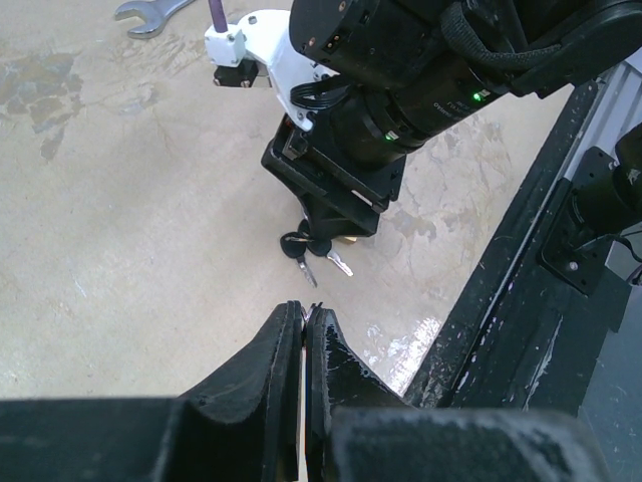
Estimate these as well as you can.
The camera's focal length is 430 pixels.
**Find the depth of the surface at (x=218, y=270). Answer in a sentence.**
The depth is 14.6 in.

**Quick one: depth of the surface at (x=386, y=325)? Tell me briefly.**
Roughly 15.3 in from the viewpoint.

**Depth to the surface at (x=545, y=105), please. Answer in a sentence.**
That's 21.8 in.

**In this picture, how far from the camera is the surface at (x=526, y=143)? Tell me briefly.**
20.5 in or so.

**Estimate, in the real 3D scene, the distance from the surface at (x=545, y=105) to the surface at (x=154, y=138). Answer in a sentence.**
It's about 18.9 in.

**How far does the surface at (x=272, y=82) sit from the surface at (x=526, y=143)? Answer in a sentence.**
I'd say 15.1 in.

